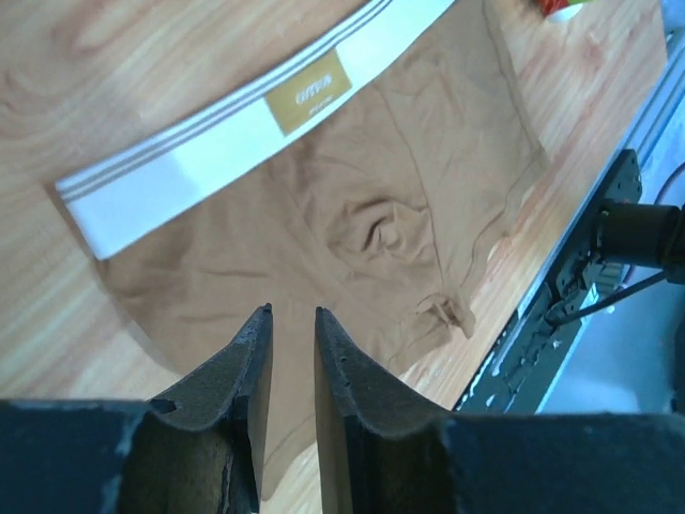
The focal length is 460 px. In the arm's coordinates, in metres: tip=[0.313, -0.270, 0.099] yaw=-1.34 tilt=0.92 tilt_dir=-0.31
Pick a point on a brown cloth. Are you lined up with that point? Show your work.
Brown cloth: at (356, 229)
Going straight down, the gripper lands at: (185, 273)
Offset right in the picture ~ 0.112 m
Offset up in the picture ~ 0.018 m
Picture right, in the arm's axes = (cos(yaw), sin(yaw)) = (cos(-1.34), sin(-1.34)) = (0.229, -0.973)
Picture up, in the arm's axes = (-sin(yaw), cos(yaw)) = (0.973, 0.229)
Move = offset right * picture right + offset up * picture up = 0.112 * (0.229, -0.973) + 0.018 * (0.973, 0.229) = (0.043, -0.105) m
Target = tip + move = (0.313, -0.270) + (0.043, -0.105) = (0.356, -0.375) m
Length of the move = sqrt(0.043**2 + (-0.105)**2) = 0.113 m
Lined up (within 0.02 m)? 0.113 >= 0.02, so no
